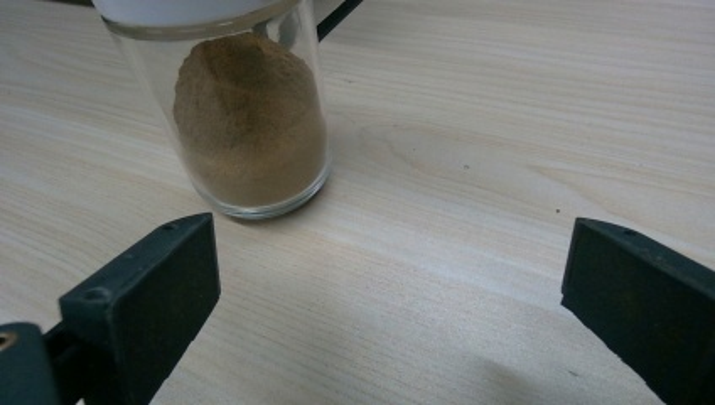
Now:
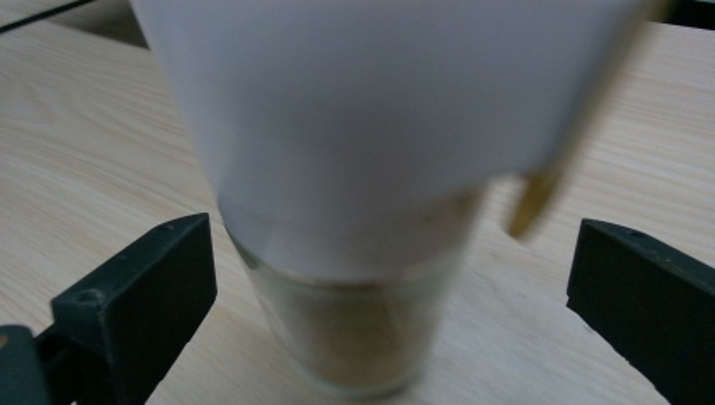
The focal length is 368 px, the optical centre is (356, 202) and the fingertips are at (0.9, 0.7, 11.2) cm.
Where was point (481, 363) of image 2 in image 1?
[374, 196]
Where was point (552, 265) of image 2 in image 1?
[444, 129]
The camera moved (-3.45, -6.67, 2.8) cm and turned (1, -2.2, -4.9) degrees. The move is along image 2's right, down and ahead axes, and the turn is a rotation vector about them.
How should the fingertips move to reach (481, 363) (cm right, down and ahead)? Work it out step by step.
In image 1: (374, 196)
Lens distortion: small
Corrected for the turn = (374, 196) rotated by (-1, 2.2, 4.9) degrees = (388, 205)
Parallax in y = 205 - 363 = -158 px
Pixels from centre = 205 - 202 = 3 px
Depth = (focal length * move down - pixels from centre * move ahead) / parallax = (368 * (-6.67) - 3 * 2.8) / (-158) = (-2454.56 - 8.4) / (-158) = -2462.96 / (-158) = 15.6 cm
Right of the camera = (x - centre x) * depth / focal length = (481 - 356) * 15.6 / 368 = 5.3 cm
Down from the camera = (y - centre y) * depth / focal length = (363 - 202) * 15.6 / 368 = 6.8 cm
Offset = (right, down, depth) - fingertips = (5.3, 6.8, 15.6) - (0.9, 0.7, 11.2) = (4.4, 6.1, 4.4) cm
If I closed now, would that point be between the fingertips? no
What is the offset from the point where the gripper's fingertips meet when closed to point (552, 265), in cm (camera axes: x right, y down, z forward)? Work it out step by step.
In image 1: (444, 129)
Lens distortion: small
Corrected for the turn = (444, 129) rotated by (-1, 2.2, 4.9) degrees = (464, 143)
Parallax in y = 143 - 265 = -122 px
Pixels from centre = 143 - 202 = -59 px
Depth = (focal length * move down - pixels from centre * move ahead) / parallax = (368 * (-6.67) - (-59) * 2.8) / (-122) = (-2454.56 - (-165.2)) / (-122) = -2289.36 / (-122) = 18.8 cm
Right of the camera = (x - centre x) * depth / focal length = (552 - 356) * 18.8 / 368 = 10.0 cm
Down from the camera = (y - centre y) * depth / focal length = (265 - 202) * 18.8 / 368 = 3.2 cm
Offset = (right, down, depth) - fingertips = (10.0, 3.2, 18.8) - (0.9, 0.7, 11.2) = (9.1, 2.5, 7.6) cm
If I closed now, would that point be between the fingertips? no
